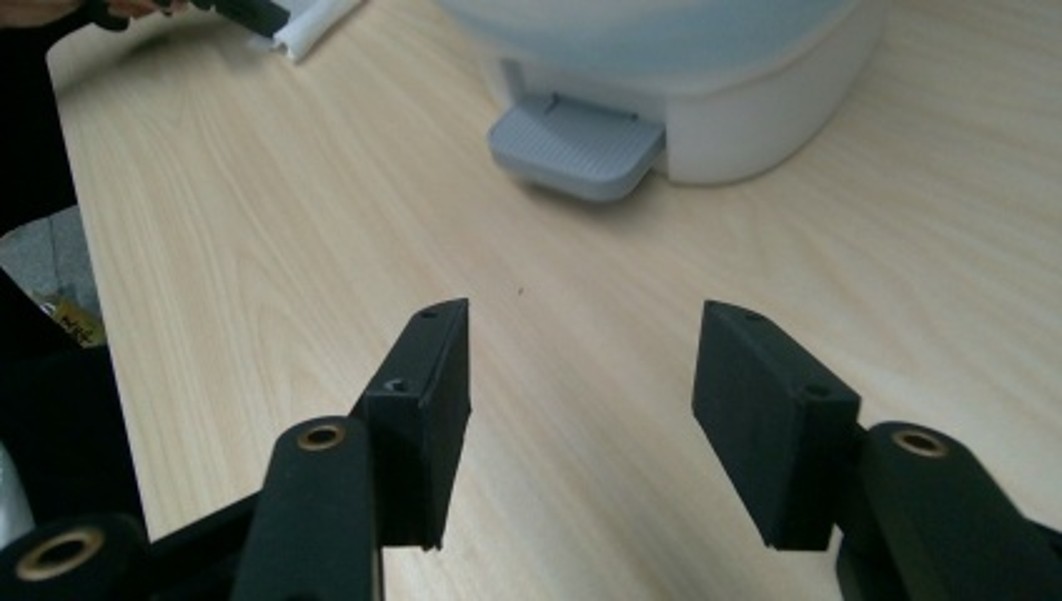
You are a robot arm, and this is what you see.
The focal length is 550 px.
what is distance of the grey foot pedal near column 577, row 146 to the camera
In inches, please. ~8.4 inches
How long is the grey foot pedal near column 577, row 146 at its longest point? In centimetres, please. ~6.7 centimetres
